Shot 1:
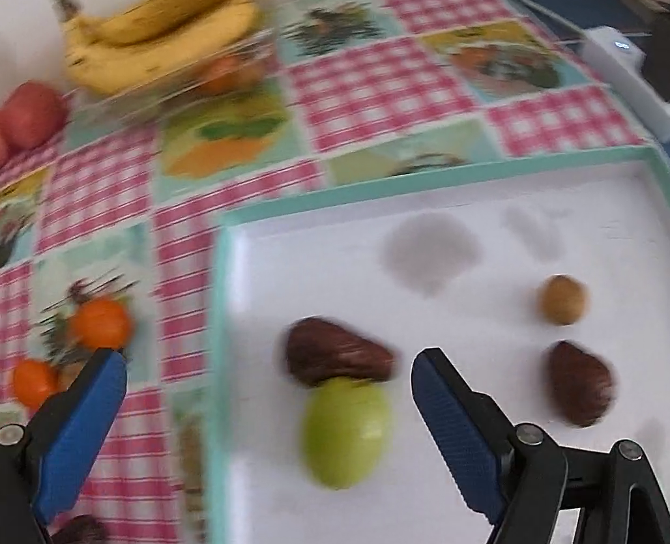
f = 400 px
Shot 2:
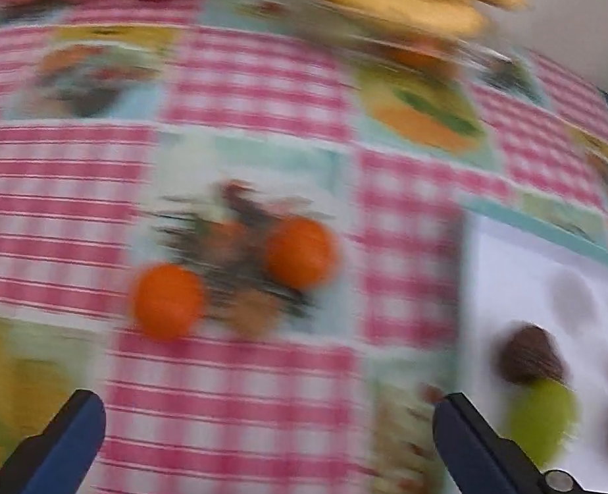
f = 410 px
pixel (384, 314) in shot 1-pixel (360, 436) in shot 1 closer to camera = Pixel (360, 436) in shot 1.
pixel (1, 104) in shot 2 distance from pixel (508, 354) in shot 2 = 0.36 metres.
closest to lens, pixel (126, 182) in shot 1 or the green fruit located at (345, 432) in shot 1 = The green fruit located at (345, 432) in shot 1.
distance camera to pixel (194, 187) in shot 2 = 0.22 metres.
